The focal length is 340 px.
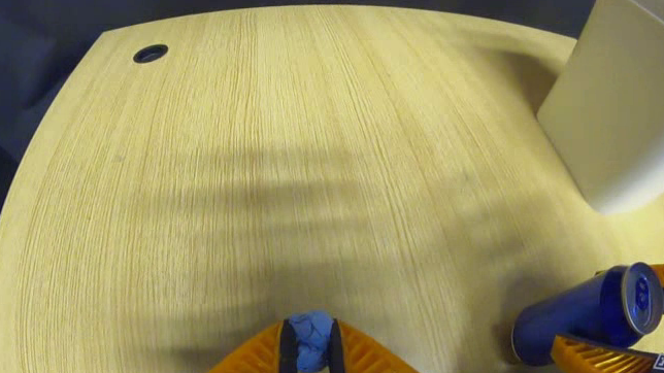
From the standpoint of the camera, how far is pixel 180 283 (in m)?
0.198

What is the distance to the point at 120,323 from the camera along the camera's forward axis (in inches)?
6.80

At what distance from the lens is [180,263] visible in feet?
0.678

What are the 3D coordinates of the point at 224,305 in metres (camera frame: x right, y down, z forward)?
(-0.068, 0.087, 0.192)

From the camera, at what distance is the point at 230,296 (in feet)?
0.643

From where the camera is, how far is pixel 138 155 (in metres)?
0.262

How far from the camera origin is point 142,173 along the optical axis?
251 millimetres

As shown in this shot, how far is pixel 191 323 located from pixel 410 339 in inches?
5.59

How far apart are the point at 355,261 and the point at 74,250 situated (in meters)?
0.219

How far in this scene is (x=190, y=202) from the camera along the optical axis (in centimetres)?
23.7

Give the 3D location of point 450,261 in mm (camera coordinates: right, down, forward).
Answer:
(86, 61, 223)

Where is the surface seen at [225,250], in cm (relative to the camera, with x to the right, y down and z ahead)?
(-7.3, 5.1, 21.6)

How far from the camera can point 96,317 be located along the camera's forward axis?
6.72 inches

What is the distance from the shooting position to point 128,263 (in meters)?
0.202
